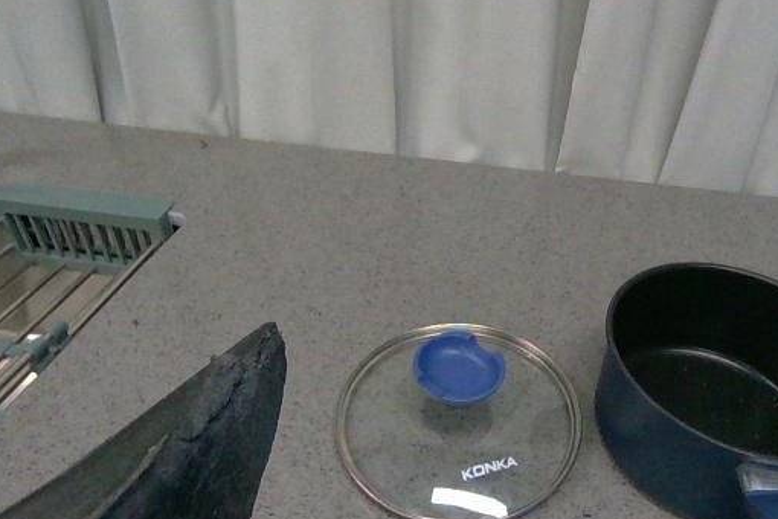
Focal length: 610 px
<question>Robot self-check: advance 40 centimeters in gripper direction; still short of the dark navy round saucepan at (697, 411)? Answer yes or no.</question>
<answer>no</answer>
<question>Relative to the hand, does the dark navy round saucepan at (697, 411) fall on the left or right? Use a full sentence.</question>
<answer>The side of the gripper that the dark navy round saucepan at (697, 411) is on is the right.</answer>
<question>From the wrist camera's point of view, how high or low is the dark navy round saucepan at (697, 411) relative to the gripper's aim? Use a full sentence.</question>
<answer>From the hand camera's perspective, the dark navy round saucepan at (697, 411) is offset from the gripper centerline by 26.4 centimeters down.</answer>
